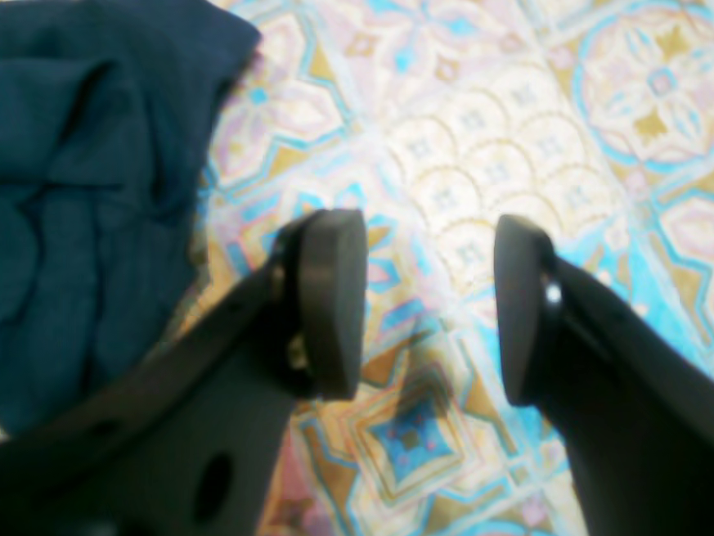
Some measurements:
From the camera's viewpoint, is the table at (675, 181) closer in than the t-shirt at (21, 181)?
Yes
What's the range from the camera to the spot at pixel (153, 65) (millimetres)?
221 mm
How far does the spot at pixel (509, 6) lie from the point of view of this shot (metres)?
0.216 m
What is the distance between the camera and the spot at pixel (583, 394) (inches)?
2.9 in
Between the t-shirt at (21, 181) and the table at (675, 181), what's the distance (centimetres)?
30.2 cm
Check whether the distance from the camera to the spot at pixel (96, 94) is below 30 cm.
Yes
